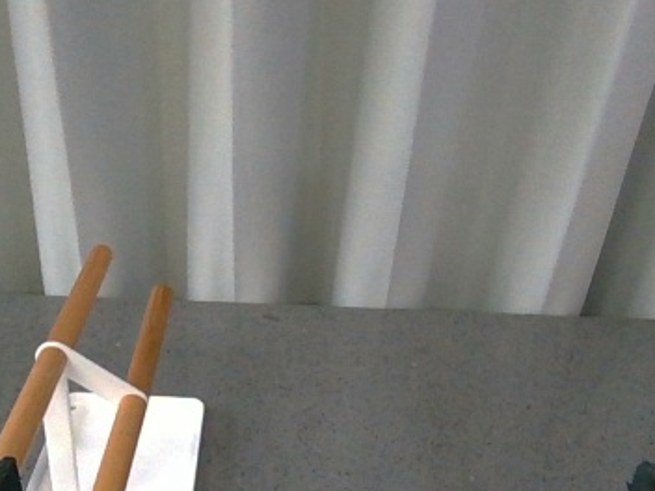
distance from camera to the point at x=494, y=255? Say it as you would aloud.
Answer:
Seventy-five centimetres
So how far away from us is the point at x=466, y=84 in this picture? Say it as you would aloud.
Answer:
Sixty-six centimetres
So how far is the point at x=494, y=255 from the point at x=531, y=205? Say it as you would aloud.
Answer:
Six centimetres
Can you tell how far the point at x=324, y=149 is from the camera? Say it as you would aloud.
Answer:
Sixty-eight centimetres
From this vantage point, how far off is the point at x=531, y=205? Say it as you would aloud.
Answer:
Seventy-one centimetres
